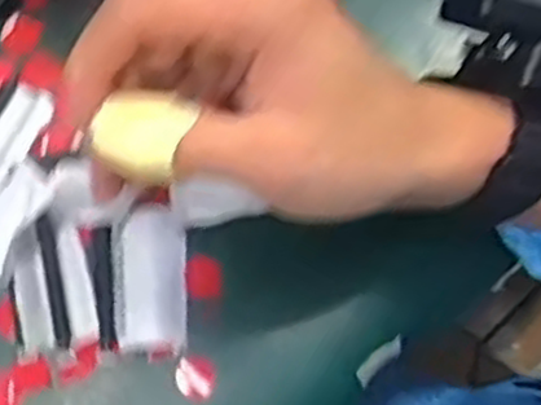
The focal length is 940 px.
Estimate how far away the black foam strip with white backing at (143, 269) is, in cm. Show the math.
Edges: (147, 206), (147, 352)
Actual size ≈ 5.8 cm
Size in pixels = 352 − 206 = 146 px
Distance = focal length × actual size / size in pixels = 940 × 5.8 / 146 = 37.3 cm
